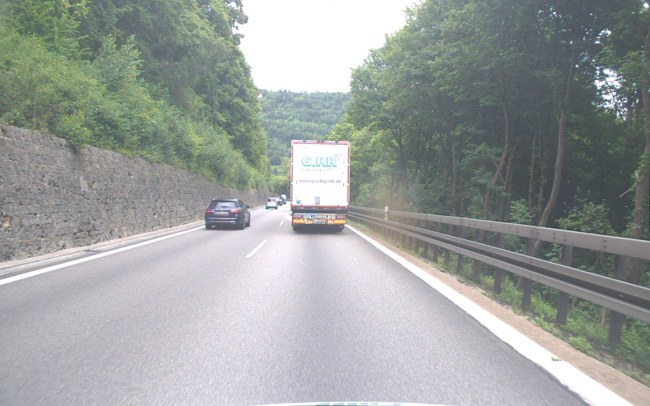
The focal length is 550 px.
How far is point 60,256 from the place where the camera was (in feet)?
44.5

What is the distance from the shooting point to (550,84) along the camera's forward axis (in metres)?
19.7

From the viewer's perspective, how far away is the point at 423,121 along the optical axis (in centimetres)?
4033

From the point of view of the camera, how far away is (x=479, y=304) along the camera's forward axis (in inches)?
320

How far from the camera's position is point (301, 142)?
22994 millimetres

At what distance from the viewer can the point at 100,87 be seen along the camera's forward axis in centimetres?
2328

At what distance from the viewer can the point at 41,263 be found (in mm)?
12172

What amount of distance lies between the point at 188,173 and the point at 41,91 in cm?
1789

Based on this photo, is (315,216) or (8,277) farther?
(315,216)

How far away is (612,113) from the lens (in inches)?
725

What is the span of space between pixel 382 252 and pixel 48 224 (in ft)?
29.1

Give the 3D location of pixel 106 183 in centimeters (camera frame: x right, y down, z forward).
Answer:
(-773, -54, 1890)

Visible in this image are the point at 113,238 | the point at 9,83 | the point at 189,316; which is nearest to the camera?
the point at 189,316

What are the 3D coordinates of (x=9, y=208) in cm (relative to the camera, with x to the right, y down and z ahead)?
(-728, 19, 1243)

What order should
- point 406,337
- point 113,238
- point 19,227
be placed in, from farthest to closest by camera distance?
point 113,238 > point 19,227 > point 406,337

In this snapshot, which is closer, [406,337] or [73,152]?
[406,337]

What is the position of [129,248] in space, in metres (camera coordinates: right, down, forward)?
(-5.93, 1.37, 16.14)

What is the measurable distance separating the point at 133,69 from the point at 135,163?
5.15 meters

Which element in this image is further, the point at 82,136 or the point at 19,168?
the point at 82,136

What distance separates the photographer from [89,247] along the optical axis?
52.0 ft

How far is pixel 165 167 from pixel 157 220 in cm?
481

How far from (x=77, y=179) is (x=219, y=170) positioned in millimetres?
31319

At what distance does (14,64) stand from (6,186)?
5.50m
